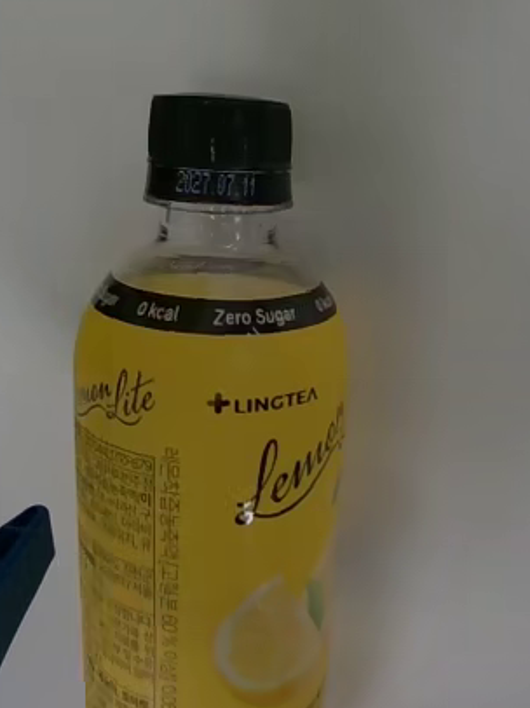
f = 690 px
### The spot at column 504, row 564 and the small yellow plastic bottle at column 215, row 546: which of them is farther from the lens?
the spot at column 504, row 564

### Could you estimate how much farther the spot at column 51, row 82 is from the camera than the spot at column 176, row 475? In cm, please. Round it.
6 cm

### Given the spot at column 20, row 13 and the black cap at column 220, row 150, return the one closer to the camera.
the black cap at column 220, row 150

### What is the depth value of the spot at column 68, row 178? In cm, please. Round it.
20 cm

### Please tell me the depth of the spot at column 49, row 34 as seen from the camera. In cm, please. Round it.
19 cm

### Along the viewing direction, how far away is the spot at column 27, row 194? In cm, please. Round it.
21 cm

